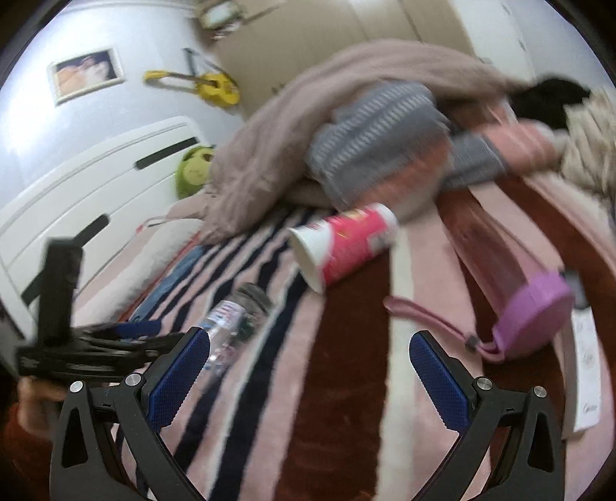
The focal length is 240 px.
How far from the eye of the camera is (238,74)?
160.5 centimetres

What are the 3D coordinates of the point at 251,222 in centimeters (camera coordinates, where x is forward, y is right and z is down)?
(57.0, -13.7, -9.8)

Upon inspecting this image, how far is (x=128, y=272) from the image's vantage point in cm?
49.0

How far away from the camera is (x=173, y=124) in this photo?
110.1 centimetres

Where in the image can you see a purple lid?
[531, 312]

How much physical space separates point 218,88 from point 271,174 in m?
1.75

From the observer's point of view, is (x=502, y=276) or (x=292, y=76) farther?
(x=292, y=76)

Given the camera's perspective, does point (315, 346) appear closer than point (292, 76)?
Yes

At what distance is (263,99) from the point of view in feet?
5.71

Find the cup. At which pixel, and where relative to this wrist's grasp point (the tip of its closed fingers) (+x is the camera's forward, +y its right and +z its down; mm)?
[235, 320], offset (128, -84, 29)

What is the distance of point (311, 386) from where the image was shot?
18.6cm

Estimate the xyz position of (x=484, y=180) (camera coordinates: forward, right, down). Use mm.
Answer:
(323, 323, -150)

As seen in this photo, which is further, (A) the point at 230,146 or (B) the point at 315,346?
(A) the point at 230,146

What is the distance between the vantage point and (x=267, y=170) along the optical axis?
0.48 meters

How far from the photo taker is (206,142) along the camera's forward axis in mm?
1333

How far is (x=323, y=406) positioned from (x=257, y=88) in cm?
230.7

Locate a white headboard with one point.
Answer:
(77, 185)

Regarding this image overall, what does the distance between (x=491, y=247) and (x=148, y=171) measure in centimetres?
131.7

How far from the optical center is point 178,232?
2.109 feet

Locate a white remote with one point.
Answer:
(585,370)

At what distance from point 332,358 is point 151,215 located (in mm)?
1104
